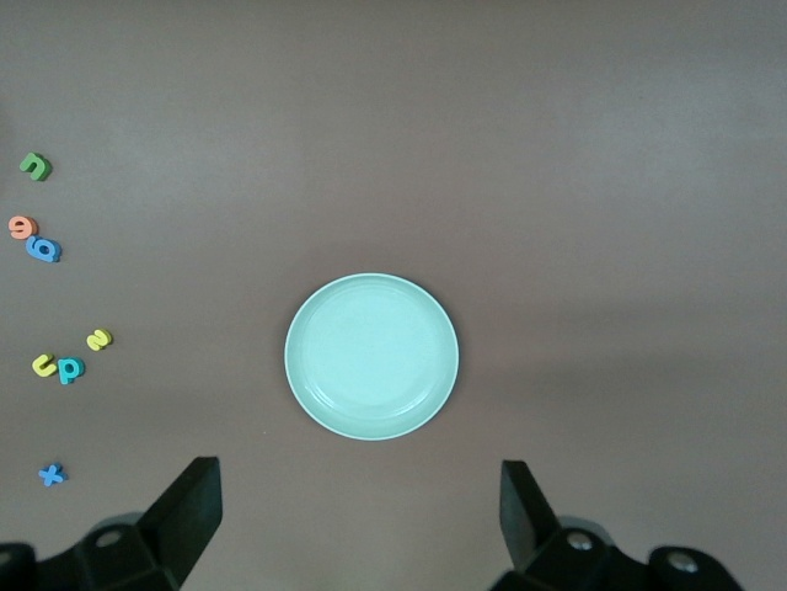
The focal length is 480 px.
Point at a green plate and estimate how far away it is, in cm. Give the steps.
Location: (371, 356)
Endpoints: (284, 357), (459, 357)
Size in the image = 459 - 284 = 175 px
True size ~ 20.1 cm
Depth = focal length * true size / size in the image = 480 * 20.1 / 175 = 55.1 cm
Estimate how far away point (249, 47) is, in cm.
50.7
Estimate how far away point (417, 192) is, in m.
0.535
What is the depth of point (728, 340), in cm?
56.6
